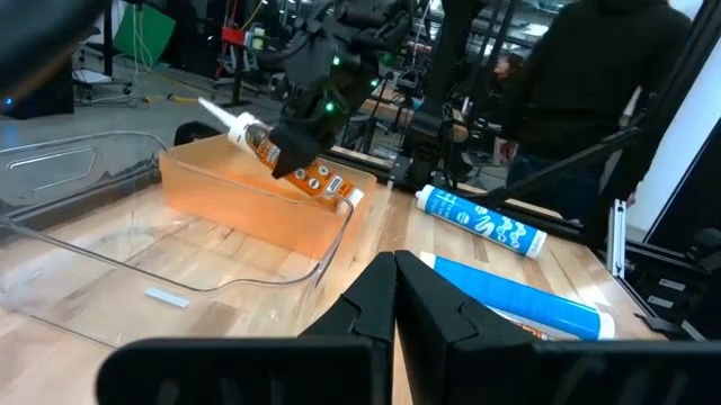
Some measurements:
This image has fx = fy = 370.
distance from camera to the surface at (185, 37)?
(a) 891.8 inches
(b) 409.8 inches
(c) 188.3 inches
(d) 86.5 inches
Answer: c
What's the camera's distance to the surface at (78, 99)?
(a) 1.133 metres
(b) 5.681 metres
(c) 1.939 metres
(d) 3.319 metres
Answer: d
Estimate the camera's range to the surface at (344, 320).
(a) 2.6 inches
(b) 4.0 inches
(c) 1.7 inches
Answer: a
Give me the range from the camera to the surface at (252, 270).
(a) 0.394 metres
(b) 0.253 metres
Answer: a
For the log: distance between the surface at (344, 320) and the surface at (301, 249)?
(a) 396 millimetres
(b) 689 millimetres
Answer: a
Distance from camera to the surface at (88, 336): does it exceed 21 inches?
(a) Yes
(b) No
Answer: b
